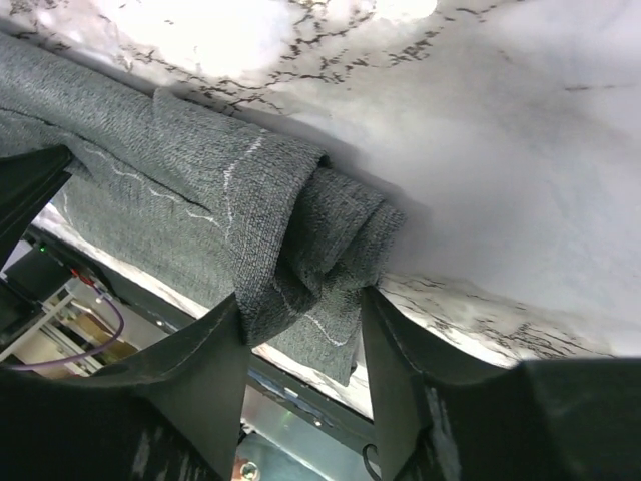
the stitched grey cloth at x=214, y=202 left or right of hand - left
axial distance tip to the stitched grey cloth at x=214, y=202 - 0.012 metres
